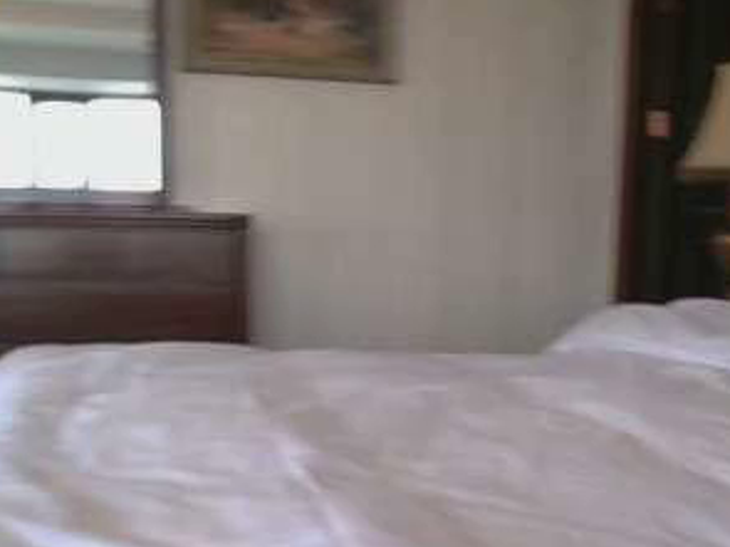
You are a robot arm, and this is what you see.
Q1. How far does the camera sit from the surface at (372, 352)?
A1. about 166 cm

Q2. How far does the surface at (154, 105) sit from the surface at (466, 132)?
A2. about 117 cm

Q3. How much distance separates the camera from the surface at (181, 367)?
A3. about 144 cm

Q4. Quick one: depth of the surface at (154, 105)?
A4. about 357 cm

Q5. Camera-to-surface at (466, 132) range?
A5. about 389 cm

